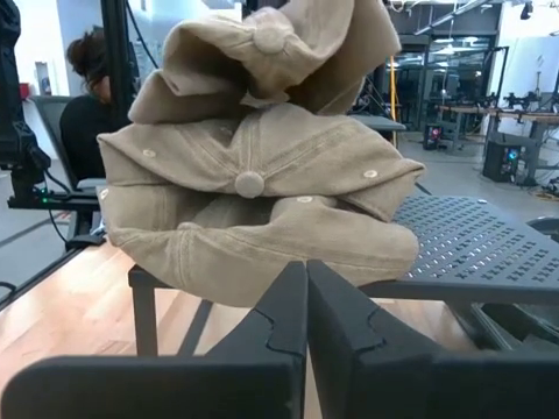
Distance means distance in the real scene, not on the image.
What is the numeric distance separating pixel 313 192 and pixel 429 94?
5.342 metres

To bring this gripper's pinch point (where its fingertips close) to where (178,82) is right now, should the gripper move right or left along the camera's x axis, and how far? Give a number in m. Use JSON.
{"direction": "left", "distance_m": 0.066}

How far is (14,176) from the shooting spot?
747 mm

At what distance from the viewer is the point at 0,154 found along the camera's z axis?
2.372 feet

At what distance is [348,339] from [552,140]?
15.572 feet

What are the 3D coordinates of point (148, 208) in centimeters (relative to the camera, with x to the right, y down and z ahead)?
(-7.7, 0.0, 22.1)

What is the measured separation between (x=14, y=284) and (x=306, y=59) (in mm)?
515

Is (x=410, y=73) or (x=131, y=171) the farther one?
(x=410, y=73)

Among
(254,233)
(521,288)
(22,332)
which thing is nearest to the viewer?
(254,233)

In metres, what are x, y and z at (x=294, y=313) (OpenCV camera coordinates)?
(0.003, 0.020, 0.072)

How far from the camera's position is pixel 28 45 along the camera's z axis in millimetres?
3908

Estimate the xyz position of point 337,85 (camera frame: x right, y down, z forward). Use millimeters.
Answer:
(39, -85, 259)

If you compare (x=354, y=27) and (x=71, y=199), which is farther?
(x=71, y=199)

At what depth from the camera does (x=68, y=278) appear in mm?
515

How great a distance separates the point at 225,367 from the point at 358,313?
0.143 feet

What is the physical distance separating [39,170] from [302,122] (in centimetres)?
73.4

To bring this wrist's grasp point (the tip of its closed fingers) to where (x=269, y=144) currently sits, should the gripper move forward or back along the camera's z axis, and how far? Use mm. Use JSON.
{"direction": "forward", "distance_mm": 109}

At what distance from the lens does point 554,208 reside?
3.218 meters

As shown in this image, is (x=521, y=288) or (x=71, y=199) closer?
(x=521, y=288)

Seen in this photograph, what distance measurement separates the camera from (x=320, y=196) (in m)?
0.216

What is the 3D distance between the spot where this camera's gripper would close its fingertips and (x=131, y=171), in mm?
158

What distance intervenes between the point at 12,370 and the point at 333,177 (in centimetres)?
35.0

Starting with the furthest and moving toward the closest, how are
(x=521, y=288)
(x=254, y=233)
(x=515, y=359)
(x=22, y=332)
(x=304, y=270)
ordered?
(x=22, y=332) > (x=521, y=288) > (x=254, y=233) > (x=304, y=270) > (x=515, y=359)

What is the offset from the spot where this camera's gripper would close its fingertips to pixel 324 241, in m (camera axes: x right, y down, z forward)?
(0.014, -0.002, 0.087)

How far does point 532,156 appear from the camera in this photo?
376.1cm

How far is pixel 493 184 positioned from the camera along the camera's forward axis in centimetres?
399.5

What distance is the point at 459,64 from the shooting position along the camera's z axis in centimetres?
477.2
